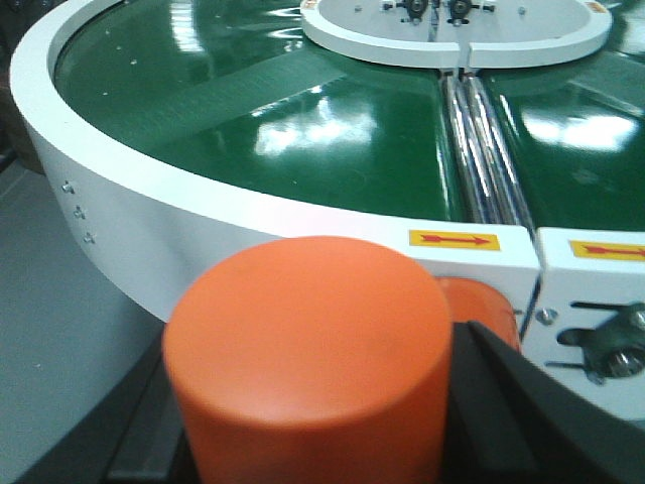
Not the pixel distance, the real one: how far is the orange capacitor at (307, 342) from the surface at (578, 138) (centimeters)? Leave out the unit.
72.5

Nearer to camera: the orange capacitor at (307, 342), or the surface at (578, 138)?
orange capacitor at (307, 342)

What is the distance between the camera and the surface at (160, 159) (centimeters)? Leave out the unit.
66.3

